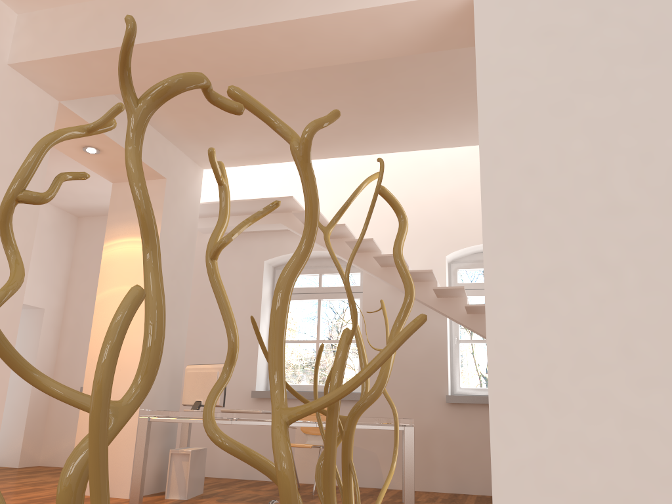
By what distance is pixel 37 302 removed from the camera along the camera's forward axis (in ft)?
25.0

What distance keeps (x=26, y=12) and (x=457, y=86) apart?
128 inches

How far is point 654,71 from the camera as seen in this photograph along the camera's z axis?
0.29 meters

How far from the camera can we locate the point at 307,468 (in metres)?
6.61

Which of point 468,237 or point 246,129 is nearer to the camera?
point 246,129

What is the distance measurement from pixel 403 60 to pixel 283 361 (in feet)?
13.9

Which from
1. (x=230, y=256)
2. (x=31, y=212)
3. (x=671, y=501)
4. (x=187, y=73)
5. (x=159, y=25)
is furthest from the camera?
(x=230, y=256)

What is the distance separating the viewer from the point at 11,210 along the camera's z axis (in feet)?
1.62

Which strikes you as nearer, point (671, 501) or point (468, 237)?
point (671, 501)

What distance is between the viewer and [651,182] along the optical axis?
277 mm

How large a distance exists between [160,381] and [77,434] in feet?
2.80

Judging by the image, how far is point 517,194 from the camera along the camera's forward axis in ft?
0.96

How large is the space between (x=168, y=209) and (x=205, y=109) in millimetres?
1152

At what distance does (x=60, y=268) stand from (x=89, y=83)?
4620 mm

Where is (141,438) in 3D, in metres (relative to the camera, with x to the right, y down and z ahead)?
(-1.58, 1.51, 4.73)

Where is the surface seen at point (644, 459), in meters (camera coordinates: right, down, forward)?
(0.13, 0.09, 0.25)

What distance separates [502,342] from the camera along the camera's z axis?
276mm

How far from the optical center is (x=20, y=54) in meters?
3.96

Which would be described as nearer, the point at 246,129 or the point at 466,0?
the point at 466,0

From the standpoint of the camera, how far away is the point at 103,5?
3875mm

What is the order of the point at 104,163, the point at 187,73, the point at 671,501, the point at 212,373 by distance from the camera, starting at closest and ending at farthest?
the point at 671,501
the point at 187,73
the point at 212,373
the point at 104,163

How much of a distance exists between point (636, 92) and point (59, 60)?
4307 millimetres

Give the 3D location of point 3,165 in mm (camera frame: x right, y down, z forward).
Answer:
(-2230, -583, 3905)
